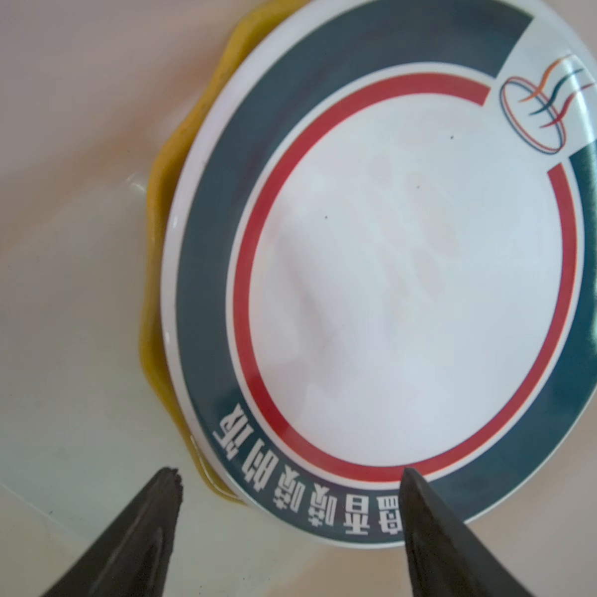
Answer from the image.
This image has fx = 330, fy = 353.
Q: In your own frame, how far and which ways do you need to move to touch the glossy round teal-banded plate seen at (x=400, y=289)?
A: 45 mm to the right, 32 mm up and 52 mm forward.
